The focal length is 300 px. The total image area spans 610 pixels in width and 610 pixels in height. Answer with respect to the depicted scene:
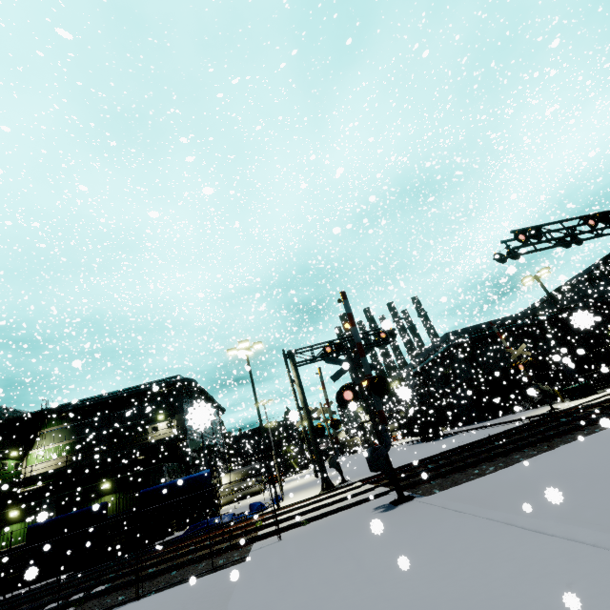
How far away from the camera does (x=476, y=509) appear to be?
6.38m

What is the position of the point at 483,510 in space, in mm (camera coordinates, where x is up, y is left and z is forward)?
(-4164, -3623, 6184)

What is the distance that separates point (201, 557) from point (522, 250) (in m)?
14.6

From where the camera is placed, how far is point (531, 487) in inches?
303

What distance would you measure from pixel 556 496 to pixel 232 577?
3877 mm

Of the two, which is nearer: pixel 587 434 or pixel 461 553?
pixel 461 553

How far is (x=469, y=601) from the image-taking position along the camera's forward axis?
3.47 meters

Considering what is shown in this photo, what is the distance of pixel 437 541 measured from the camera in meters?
5.43

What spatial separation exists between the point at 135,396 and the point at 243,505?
16606 mm

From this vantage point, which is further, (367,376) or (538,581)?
(367,376)

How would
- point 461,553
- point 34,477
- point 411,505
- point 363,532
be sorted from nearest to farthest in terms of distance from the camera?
point 461,553
point 363,532
point 411,505
point 34,477

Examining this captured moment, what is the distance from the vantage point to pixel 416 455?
25359mm

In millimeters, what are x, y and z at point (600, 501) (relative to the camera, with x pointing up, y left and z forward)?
(-3622, -5447, 5613)

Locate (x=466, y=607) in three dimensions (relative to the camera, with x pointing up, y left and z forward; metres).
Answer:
(-3.36, -1.79, 3.38)

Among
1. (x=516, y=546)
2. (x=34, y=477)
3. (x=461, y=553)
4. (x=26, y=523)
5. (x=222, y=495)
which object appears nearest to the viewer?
(x=516, y=546)

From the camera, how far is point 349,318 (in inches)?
477

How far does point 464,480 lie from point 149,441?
1306 inches

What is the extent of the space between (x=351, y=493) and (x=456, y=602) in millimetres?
12039

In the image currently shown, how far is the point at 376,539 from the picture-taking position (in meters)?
6.60

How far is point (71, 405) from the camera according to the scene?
1305 inches

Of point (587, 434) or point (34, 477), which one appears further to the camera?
point (34, 477)

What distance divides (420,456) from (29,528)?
24756mm

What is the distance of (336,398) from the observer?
10.9 metres
